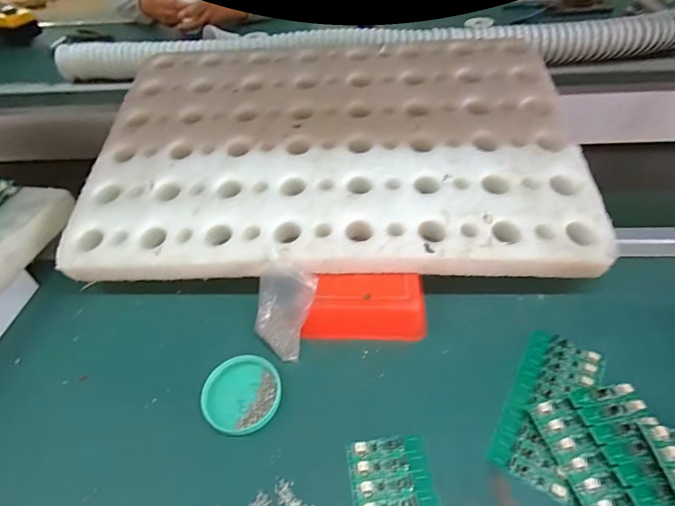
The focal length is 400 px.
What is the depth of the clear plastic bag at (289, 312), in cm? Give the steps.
Edges: (305, 271), (282, 360)
Actual span ≈ 8.5 cm
Span in pixels = √((305 − 282)² + (360 − 271)²) = 92 px
Distance = focal length × actual span ÷ span in pixels = 400 × 8.5 ÷ 92 = 37.0 cm
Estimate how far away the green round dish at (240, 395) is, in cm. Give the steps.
Edges: (200, 395), (281, 395)
Actual span ≈ 7.2 cm
Span in pixels = 281 − 200 = 81 px
Distance = focal length × actual span ÷ span in pixels = 400 × 7.2 ÷ 81 = 35.6 cm
